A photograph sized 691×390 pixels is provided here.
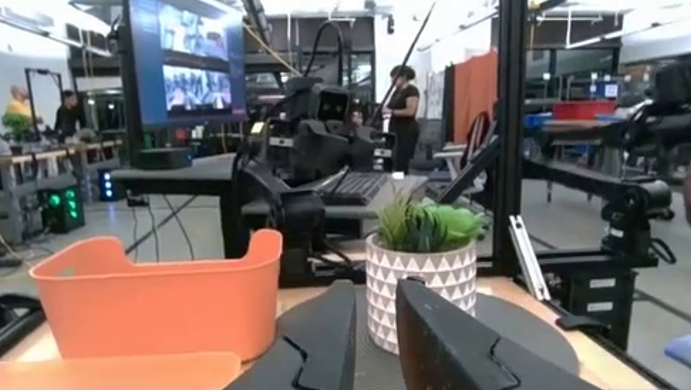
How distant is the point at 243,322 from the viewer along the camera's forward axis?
19.50 inches

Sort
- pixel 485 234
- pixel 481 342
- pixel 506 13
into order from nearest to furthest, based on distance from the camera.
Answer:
pixel 481 342
pixel 506 13
pixel 485 234

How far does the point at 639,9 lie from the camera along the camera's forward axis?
4.647m

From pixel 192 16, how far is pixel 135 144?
1.474 feet

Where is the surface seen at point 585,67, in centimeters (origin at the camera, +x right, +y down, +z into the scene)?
(251.8, -133.6, 496.6)

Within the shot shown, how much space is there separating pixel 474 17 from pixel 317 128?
4.578m

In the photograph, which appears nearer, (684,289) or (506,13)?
(506,13)

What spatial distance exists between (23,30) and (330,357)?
605.3cm

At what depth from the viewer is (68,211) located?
175.40 inches

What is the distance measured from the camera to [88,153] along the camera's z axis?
17.254 feet

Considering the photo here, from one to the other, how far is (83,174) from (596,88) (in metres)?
5.635

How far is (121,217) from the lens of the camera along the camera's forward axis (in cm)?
477.8

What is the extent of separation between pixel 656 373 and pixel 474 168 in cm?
37.6

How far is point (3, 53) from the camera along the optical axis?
475.5 cm

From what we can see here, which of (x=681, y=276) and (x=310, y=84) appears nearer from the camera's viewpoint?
(x=310, y=84)

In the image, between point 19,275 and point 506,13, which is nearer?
point 506,13

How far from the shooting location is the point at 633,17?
469.0 cm

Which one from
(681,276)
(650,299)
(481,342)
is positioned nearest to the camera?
(481,342)

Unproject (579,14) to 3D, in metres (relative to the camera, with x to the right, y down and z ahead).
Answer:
(2.407, -1.852, 4.876)

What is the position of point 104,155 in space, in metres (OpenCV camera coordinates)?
(-2.900, -0.468, 5.427)

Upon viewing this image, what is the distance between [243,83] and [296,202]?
111.6cm

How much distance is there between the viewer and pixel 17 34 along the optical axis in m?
4.887

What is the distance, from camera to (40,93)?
16.063 feet
